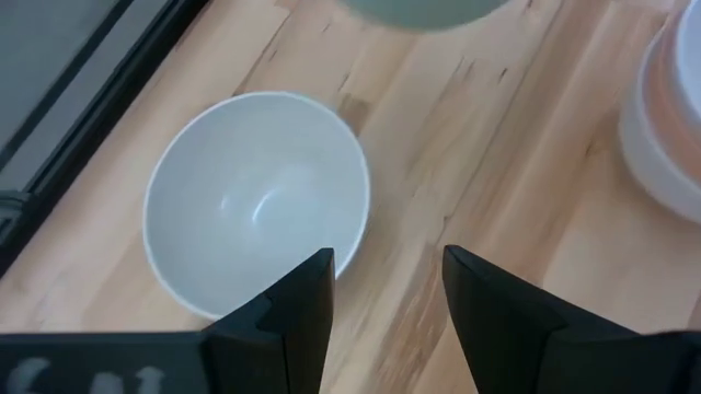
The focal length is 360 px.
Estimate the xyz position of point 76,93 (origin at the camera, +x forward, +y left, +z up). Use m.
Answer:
(0.352, 0.279, 0.108)

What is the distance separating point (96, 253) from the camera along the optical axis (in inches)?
12.30

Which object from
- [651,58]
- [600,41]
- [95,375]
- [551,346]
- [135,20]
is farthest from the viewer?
[135,20]

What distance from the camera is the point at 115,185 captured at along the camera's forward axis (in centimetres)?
32.9

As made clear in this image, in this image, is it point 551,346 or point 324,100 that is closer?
point 551,346

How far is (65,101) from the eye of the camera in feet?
1.162

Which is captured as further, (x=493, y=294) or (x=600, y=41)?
(x=600, y=41)

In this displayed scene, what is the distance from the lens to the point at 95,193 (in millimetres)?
330

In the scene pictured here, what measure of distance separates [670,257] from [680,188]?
0.262 ft

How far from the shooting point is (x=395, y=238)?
27.4cm

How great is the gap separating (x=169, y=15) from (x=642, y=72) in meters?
0.404

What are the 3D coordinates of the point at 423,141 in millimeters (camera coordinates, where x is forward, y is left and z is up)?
(293, -57, 49)

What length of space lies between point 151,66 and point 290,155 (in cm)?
20.2

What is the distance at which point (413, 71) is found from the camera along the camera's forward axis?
0.312 meters

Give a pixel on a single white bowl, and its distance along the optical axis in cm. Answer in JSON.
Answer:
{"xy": [257, 208], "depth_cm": 28.7}

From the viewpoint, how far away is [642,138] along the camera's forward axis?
199 millimetres

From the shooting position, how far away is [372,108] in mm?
309

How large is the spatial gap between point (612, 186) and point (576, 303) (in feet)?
0.299
